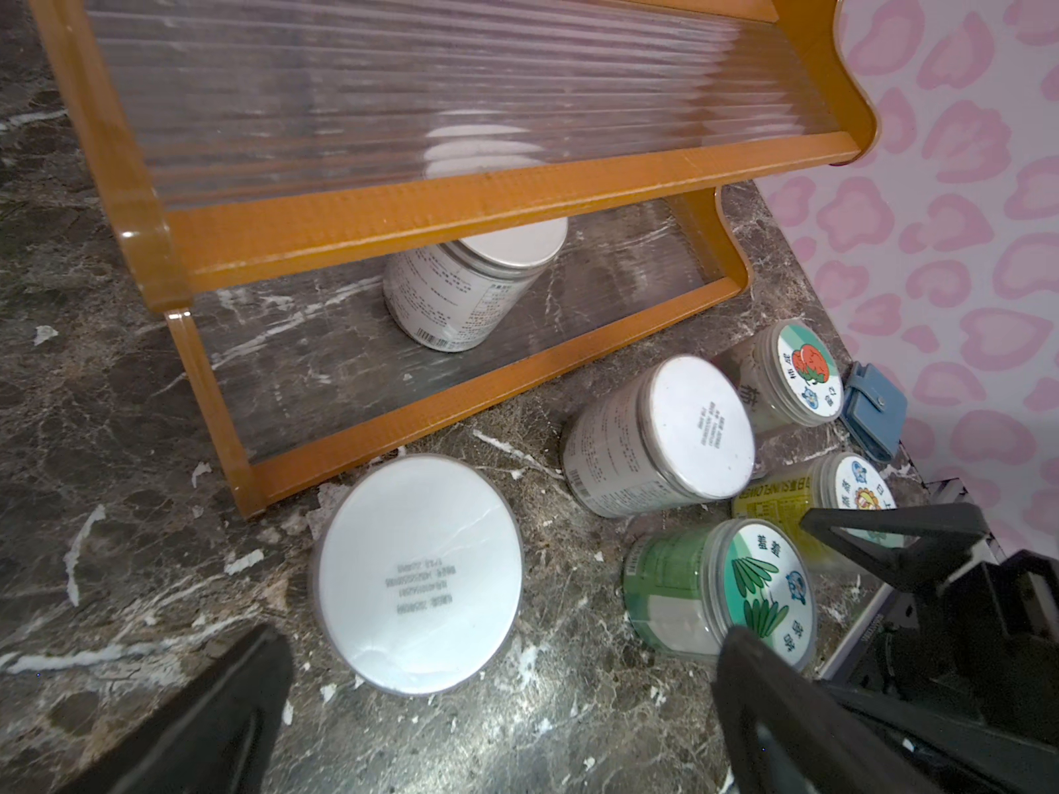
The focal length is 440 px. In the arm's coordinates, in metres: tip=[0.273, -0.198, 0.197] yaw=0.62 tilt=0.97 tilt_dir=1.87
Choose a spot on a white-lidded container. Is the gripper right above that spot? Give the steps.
White-lidded container: pixel (418, 552)
Spot straight below the gripper: (407, 633)
Error right in the picture: about 0.002 m
Error up in the picture: about 0.027 m
Picture right, in the arm's axes = (cos(yaw), sin(yaw)) = (cos(0.62), sin(0.62)) = (0.814, 0.581)
Picture up, in the arm's axes = (-sin(yaw), cos(yaw)) = (-0.581, 0.814)
Move = error right * picture right + error up * picture up = 0.002 * (0.814, 0.581) + 0.027 * (-0.581, 0.814) = (-0.014, 0.023) m
New position = tip + move = (0.273, -0.198) + (-0.014, 0.023) = (0.259, -0.175) m
Length of the move = sqrt((-0.014)^2 + 0.023^2) = 0.027 m
Lined up (within 0.02 m)? 0.027 >= 0.02, so no
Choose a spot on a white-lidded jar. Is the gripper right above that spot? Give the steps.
White-lidded jar: pixel (656, 448)
Spot straight below the gripper: (407, 633)
Error right in the picture: about 0.136 m
Error up in the picture: about 0.084 m
Picture right, in the arm's axes = (cos(yaw), sin(yaw)) = (cos(0.62), sin(0.62)) = (0.814, 0.581)
Picture up, in the arm's axes = (-sin(yaw), cos(yaw)) = (-0.581, 0.814)
Move = error right * picture right + error up * picture up = 0.136 * (0.814, 0.581) + 0.084 * (-0.581, 0.814) = (0.062, 0.147) m
New position = tip + move = (0.273, -0.198) + (0.062, 0.147) = (0.335, -0.051) m
Length of the move = sqrt(0.062^2 + 0.147^2) = 0.160 m
Lined up (within 0.02 m)? 0.160 >= 0.02, so no
